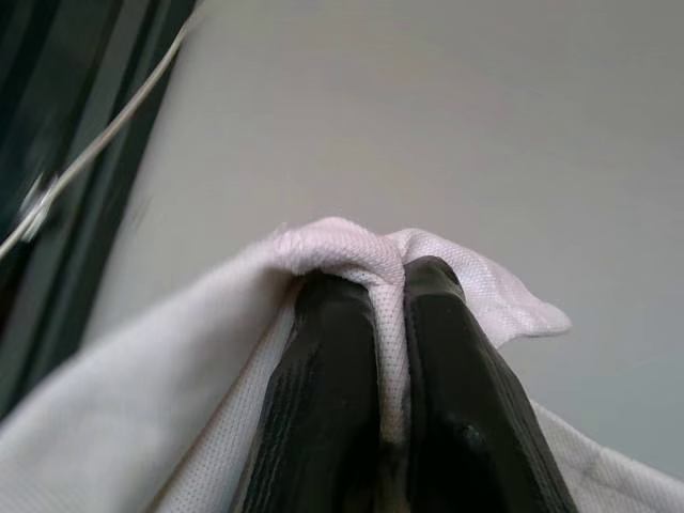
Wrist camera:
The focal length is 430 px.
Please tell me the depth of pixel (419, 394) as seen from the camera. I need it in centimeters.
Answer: 6.0 centimeters
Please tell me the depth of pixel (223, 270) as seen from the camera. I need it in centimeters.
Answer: 7.5 centimeters
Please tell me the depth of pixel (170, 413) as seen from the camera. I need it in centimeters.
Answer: 7.2 centimeters
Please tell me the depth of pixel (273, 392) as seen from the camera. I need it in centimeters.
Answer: 5.8 centimeters
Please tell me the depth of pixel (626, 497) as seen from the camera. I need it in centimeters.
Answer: 7.9 centimeters
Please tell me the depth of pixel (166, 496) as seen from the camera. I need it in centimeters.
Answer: 6.7 centimeters
